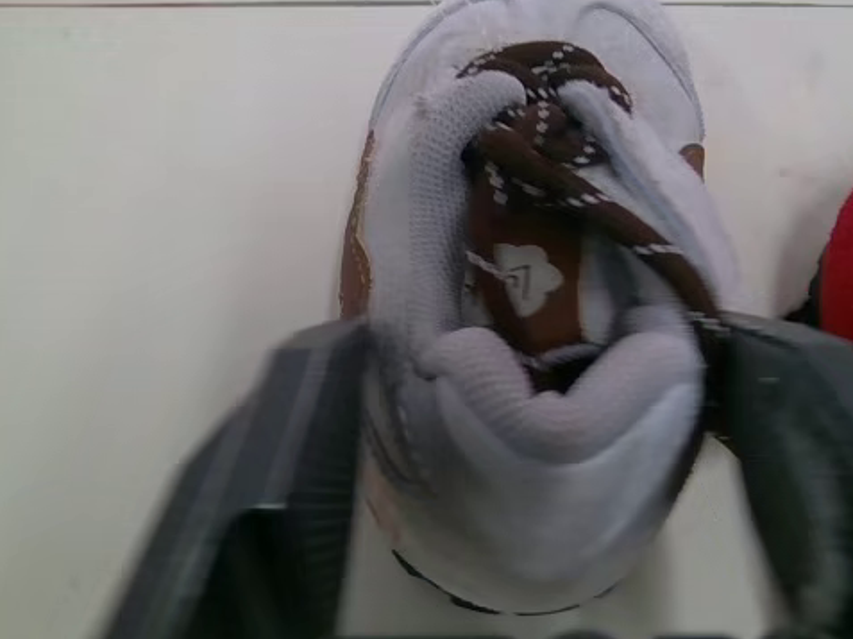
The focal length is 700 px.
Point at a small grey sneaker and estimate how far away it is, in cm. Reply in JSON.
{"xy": [539, 267], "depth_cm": 9.6}
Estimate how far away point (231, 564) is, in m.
0.06
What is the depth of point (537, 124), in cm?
10.1
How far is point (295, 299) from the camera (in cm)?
14.3
